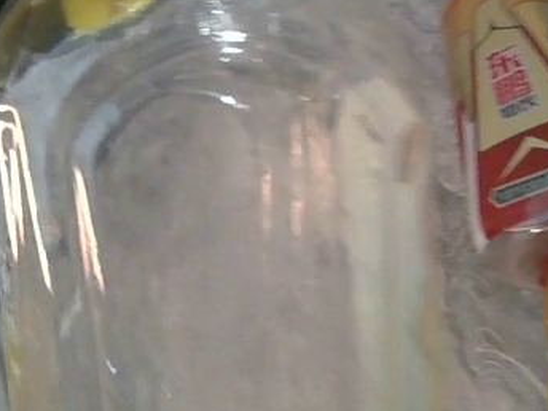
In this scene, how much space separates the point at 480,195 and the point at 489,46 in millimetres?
70

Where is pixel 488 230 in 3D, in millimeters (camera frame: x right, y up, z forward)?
(79, -9, 238)

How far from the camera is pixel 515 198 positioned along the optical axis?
0.232 metres

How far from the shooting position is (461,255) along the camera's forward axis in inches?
12.35

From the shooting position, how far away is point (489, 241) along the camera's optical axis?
9.36 inches

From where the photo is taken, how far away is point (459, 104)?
277 mm

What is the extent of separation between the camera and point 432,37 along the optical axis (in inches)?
15.28

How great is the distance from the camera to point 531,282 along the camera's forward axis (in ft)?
0.863

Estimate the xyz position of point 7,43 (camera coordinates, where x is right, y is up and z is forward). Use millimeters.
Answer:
(-60, 36, 133)

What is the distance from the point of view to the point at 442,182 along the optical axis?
33.9 cm

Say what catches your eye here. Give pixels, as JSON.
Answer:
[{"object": "green-capped clear bottle", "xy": [206, 155]}]

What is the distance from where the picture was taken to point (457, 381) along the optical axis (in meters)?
0.289
